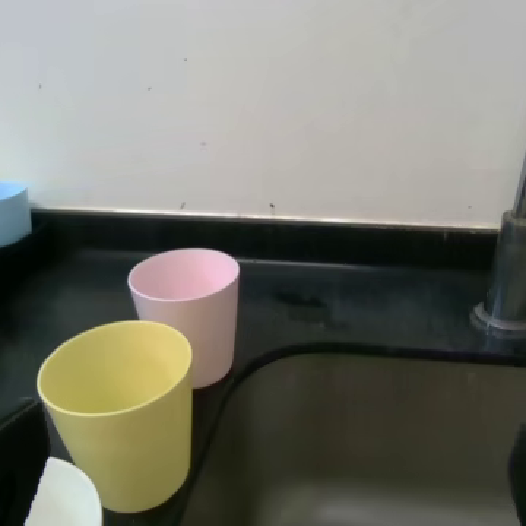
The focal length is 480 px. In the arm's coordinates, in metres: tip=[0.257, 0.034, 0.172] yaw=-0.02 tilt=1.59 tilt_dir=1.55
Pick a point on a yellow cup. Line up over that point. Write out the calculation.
Yellow cup: at (117, 414)
Where the gripper would land: below the image
Offset right in the image ~ -0.078 m
Offset up in the image ~ 0.088 m
Image right, in the arm's axes = (cos(yaw), sin(yaw)) = (cos(-0.02), sin(-0.02)) = (1.000, -0.020)
Image up, in the arm's axes = (-sin(yaw), cos(yaw)) = (0.020, 1.000)
Move = offset right * image right + offset up * image up = -0.078 * (1.000, -0.020) + 0.088 * (0.020, 1.000) = (-0.076, 0.090) m
Goal = tip + move = (0.257, 0.034) + (-0.076, 0.090) = (0.181, 0.124) m
Distance to move = sqrt((-0.076)**2 + 0.090**2) = 0.118 m
Lined up already (within 0.02 m)? 0.118 >= 0.02, so no
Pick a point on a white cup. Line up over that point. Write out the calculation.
White cup: at (65, 498)
Where the gripper would land: below the image
Offset right in the image ~ -0.082 m
Offset up in the image ~ 0.041 m
Image right, in the arm's axes = (cos(yaw), sin(yaw)) = (cos(-0.02), sin(-0.02)) = (1.000, -0.020)
Image up, in the arm's axes = (-sin(yaw), cos(yaw)) = (0.020, 1.000)
Move = offset right * image right + offset up * image up = -0.082 * (1.000, -0.020) + 0.041 * (0.020, 1.000) = (-0.081, 0.043) m
Goal = tip + move = (0.257, 0.034) + (-0.081, 0.043) = (0.176, 0.077) m
Distance to move = sqrt((-0.081)**2 + 0.043**2) = 0.092 m
Lined up already (within 0.02 m)? 0.092 >= 0.02, so no
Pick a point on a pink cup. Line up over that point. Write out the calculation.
Pink cup: at (189, 313)
Where the gripper would land: below the image
Offset right in the image ~ -0.066 m
Offset up in the image ~ 0.189 m
Image right, in the arm's axes = (cos(yaw), sin(yaw)) = (cos(-0.02), sin(-0.02)) = (1.000, -0.020)
Image up, in the arm's axes = (-sin(yaw), cos(yaw)) = (0.020, 1.000)
Move = offset right * image right + offset up * image up = -0.066 * (1.000, -0.020) + 0.189 * (0.020, 1.000) = (-0.062, 0.190) m
Goal = tip + move = (0.257, 0.034) + (-0.062, 0.190) = (0.195, 0.224) m
Distance to move = sqrt((-0.062)**2 + 0.190**2) = 0.200 m
Lined up already (within 0.02 m)? 0.200 >= 0.02, so no
